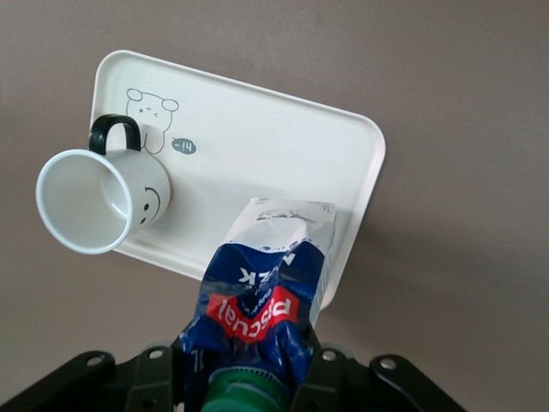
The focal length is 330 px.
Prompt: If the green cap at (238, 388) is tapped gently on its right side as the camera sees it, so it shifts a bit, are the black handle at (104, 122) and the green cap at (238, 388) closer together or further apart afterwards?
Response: closer together

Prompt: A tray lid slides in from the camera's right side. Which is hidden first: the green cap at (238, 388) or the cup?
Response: the green cap

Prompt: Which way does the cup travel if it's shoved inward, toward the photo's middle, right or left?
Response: right

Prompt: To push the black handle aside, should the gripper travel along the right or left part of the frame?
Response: left

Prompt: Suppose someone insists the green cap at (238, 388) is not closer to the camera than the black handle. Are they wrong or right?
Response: wrong

